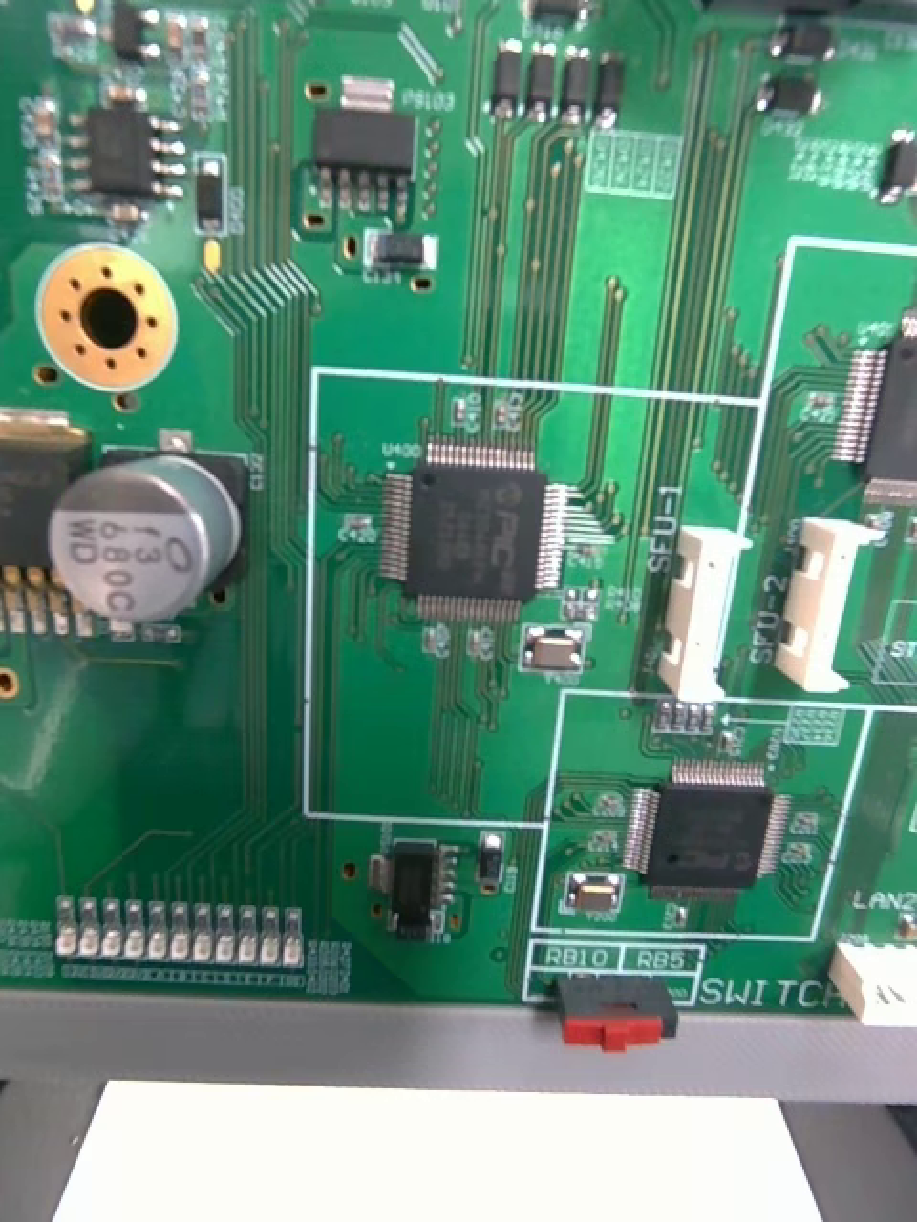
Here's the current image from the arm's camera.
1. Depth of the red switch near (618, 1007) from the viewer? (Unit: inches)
Approximately 2.6 inches
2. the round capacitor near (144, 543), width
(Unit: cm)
Approximately 1.3 centimeters
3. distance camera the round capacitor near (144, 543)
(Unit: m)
Approximately 0.047 meters
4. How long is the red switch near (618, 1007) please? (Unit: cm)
Approximately 1.0 centimeters
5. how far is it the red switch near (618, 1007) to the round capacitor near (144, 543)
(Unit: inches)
Approximately 2.2 inches
